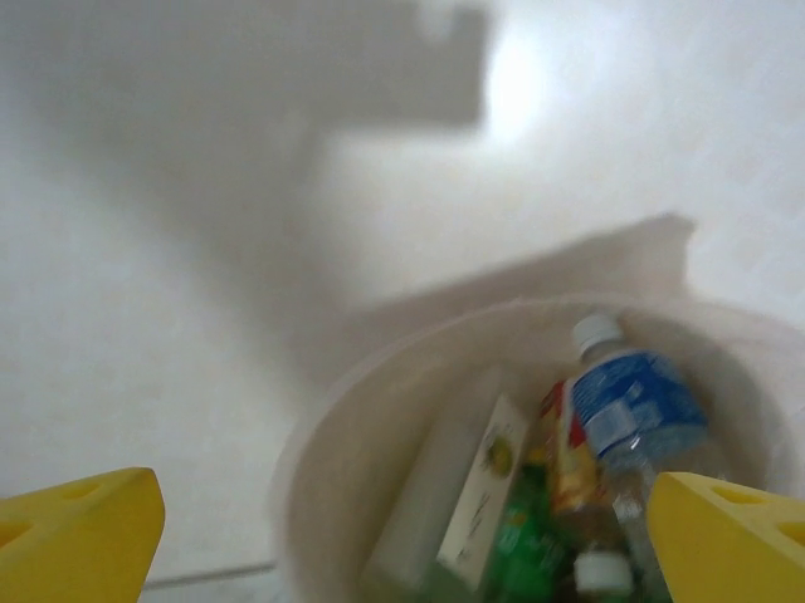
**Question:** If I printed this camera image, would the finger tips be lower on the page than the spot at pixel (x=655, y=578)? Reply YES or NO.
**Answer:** NO.

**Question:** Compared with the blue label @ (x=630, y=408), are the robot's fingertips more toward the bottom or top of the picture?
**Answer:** The robot's fingertips are nearer the bottom of the picture than the blue label @ (x=630, y=408).

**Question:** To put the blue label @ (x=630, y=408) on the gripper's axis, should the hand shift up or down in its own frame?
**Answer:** It's down in the gripper's frame.

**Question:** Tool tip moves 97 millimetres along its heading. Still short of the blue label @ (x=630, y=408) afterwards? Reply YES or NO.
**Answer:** YES

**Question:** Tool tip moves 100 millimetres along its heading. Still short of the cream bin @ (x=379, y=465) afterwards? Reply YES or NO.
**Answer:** YES

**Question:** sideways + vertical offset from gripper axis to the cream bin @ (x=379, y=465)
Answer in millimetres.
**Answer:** You'd move 20 millimetres to the left and 190 millimetres down.

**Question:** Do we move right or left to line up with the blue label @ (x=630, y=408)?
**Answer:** Going by the photo, right.

